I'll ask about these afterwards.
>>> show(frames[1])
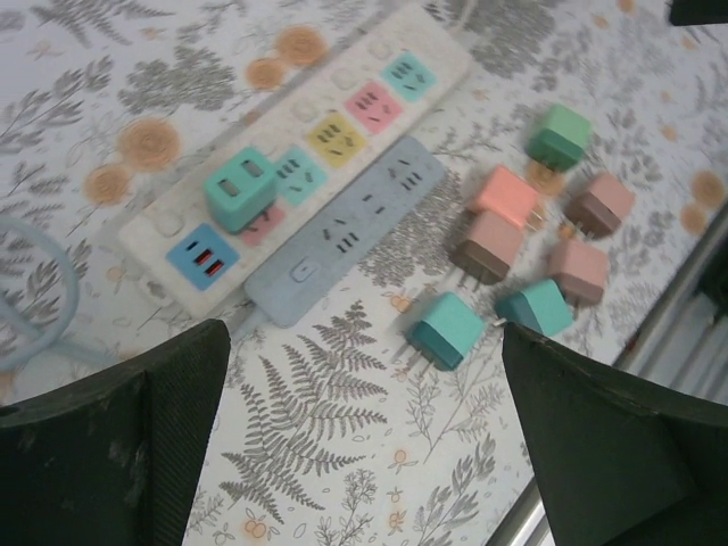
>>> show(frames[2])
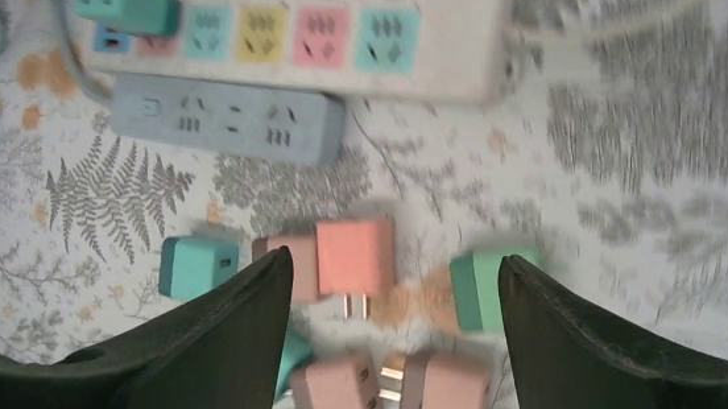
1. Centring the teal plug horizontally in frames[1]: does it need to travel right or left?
Right.
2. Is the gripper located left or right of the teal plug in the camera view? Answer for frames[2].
Right.
